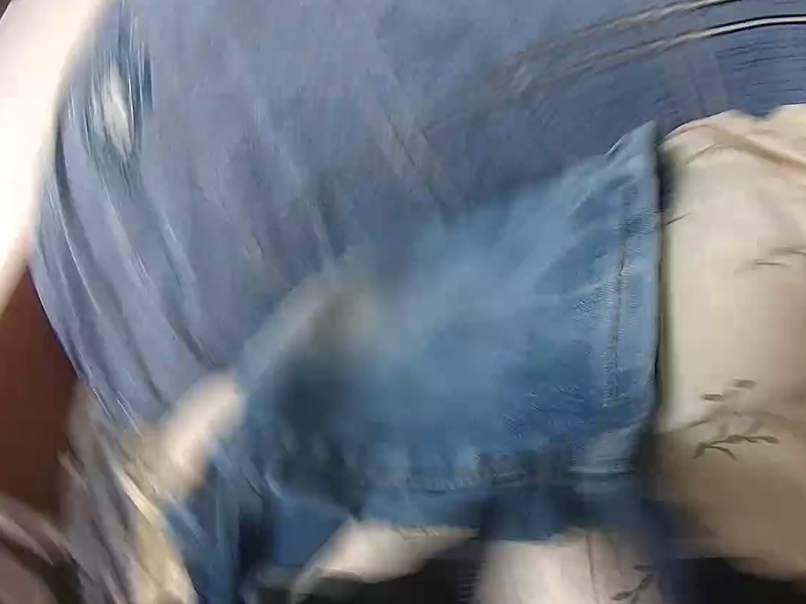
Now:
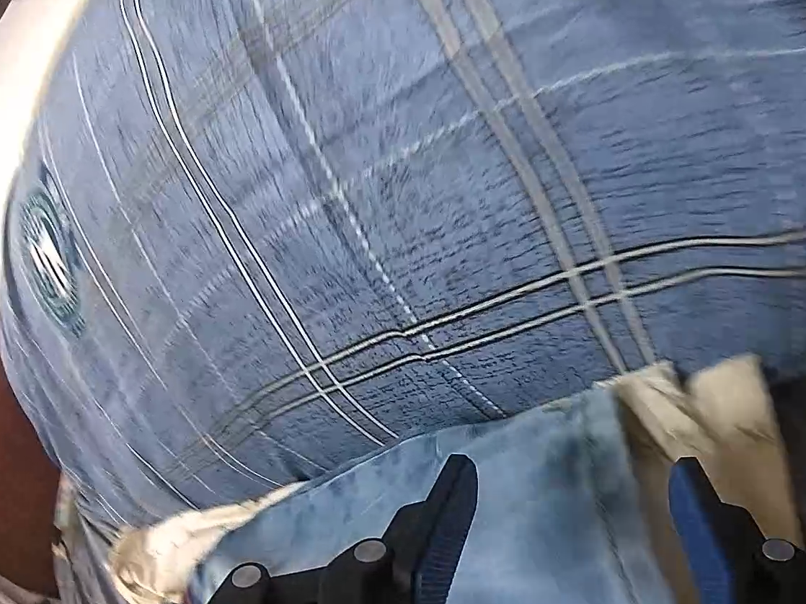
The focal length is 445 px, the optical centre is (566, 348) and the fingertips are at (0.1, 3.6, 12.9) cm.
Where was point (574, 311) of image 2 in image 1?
[656, 47]
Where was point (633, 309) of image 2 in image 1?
[704, 50]
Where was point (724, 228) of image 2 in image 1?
out of view
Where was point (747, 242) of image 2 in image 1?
out of view
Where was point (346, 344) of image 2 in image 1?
[439, 89]
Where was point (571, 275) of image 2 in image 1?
[652, 17]
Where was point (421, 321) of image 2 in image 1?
[518, 59]
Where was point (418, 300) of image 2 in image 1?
[517, 40]
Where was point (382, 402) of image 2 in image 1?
[462, 154]
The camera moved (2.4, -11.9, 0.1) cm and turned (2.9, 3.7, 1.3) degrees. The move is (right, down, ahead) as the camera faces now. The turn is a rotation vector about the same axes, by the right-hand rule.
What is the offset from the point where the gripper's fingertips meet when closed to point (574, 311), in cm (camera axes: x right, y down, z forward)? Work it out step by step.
Same point in image 1: (656, 47)
Lens distortion: too large to triangulate
Depth ≈ 17.9 cm
Right of the camera = (x - centre x) × depth / focal length = (574 - 566) × 17.9 / 445 = 0.3 cm
Down from the camera = (y - centre y) × depth / focal length = (311 - 348) × 17.9 / 445 = -1.5 cm
Offset = (right, down, depth) - fingertips = (0.3, -1.5, 17.9) - (0.1, 3.6, 12.9) = (0.2, -5.1, 5.0) cm
Is that point where the fingertips would close? no
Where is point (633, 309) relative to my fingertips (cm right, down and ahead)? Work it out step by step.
Same point in image 1: (704, 50)
Lens distortion: too large to triangulate
Depth ≈ 17.6 cm
Right of the camera = (x - centre x) × depth / focal length = (633 - 566) × 17.6 / 445 = 2.6 cm
Down from the camera = (y - centre y) × depth / focal length = (309 - 348) × 17.6 / 445 = -1.5 cm
Offset = (right, down, depth) - fingertips = (2.6, -1.5, 17.6) - (0.1, 3.6, 12.9) = (2.5, -5.1, 4.7) cm
Is that point where the fingertips would close? no
